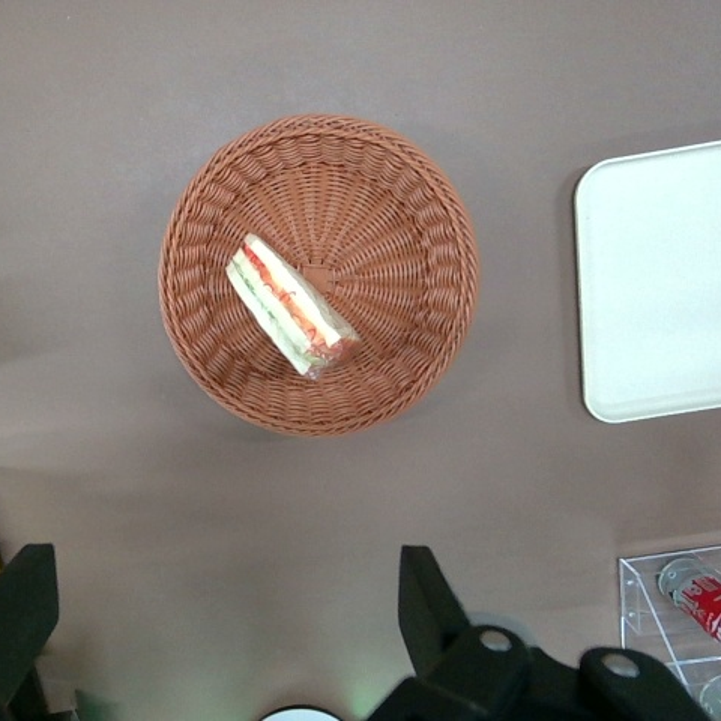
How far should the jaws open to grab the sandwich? roughly 5.6 centimeters
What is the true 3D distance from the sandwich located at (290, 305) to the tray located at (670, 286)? My estimate is 39.4 centimeters.
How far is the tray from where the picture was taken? That's 58.0 centimeters.
